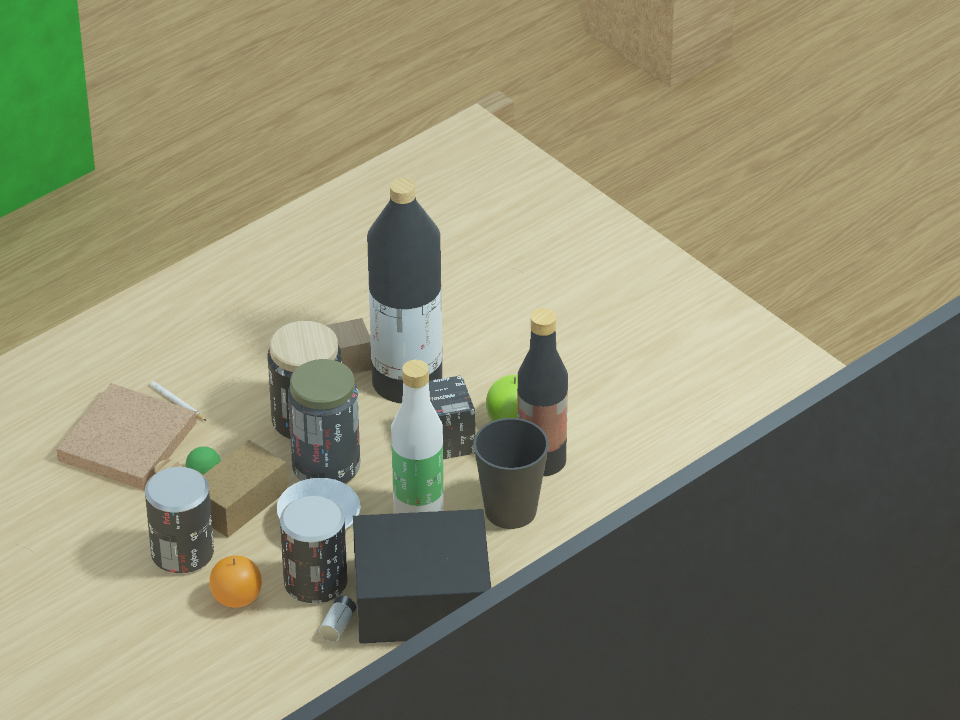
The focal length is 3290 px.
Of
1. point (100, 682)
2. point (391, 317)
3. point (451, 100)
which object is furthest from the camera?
point (451, 100)

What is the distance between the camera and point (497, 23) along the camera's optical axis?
19.895 ft

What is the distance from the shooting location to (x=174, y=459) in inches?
156.85

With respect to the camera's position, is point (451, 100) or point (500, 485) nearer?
point (500, 485)

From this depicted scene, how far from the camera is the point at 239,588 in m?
3.76

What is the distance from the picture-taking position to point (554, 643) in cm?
340.5

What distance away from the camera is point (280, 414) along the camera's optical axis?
13.070ft

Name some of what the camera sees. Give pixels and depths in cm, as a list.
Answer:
- can (313,549): 373.9 cm
- box (416,570): 374.0 cm

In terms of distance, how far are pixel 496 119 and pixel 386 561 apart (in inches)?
36.38

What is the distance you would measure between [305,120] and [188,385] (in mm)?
1828

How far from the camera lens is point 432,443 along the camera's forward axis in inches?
149.90

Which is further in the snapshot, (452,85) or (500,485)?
(452,85)

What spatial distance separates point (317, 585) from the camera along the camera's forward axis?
377.9 centimetres

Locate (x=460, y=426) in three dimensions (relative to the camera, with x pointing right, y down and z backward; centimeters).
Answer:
(-2.3, 8.0, -395.2)

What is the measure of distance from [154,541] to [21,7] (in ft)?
6.00

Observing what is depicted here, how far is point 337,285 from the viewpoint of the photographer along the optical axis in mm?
4221

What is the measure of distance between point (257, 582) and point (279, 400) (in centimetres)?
28.1

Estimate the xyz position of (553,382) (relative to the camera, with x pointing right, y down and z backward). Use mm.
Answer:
(86, 26, -3865)
